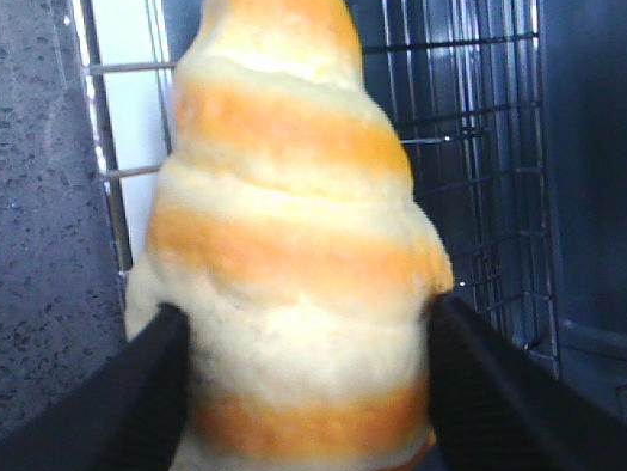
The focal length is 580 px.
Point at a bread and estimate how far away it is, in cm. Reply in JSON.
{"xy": [299, 254], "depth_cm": 10.1}
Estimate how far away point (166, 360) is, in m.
0.093
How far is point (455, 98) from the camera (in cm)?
28.2
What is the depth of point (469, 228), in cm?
29.0
